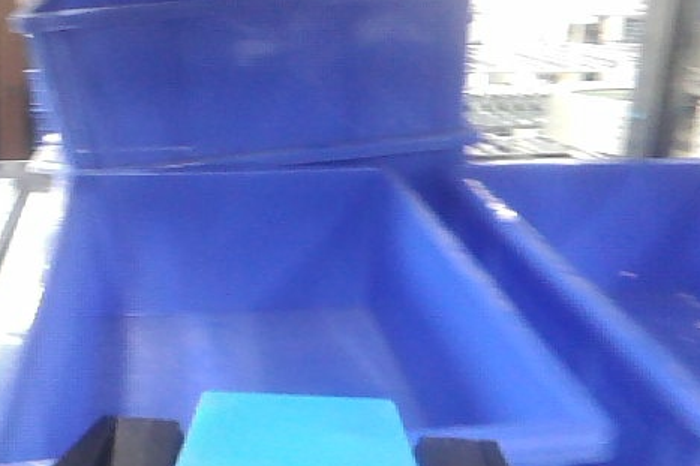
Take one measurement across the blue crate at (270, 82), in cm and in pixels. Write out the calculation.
Real span ≈ 44.0 cm
Opposite edges: (48, 82), (462, 82)
Span in the image = 462 - 48 = 414 px
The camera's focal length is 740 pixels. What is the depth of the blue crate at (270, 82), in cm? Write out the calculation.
Depth = focal length × real span / span in the image = 740 × 44.0 / 414 = 78.6 cm
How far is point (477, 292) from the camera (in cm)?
56.3
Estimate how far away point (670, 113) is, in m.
1.219
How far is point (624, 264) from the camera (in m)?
0.958
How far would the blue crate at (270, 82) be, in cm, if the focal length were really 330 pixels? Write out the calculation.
Depth = focal length × real span / span in the image = 330 × 44.0 / 414 = 35.1 cm
